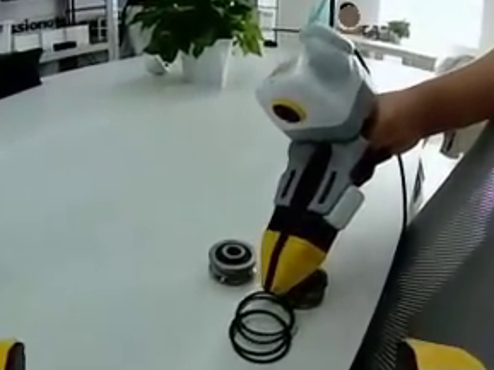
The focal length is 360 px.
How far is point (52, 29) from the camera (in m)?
2.353
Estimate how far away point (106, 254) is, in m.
0.329
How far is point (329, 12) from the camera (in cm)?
210.7
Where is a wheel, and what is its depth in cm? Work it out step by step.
Location: (233, 262)
Opposite edges: (232, 238), (232, 285)
Size in pixels = 285 − 238 = 47 px
Real size ≈ 4.2 cm
Distance from the camera = focal length × real size / size in pixels = 360 × 4.2 / 47 = 32.2 cm
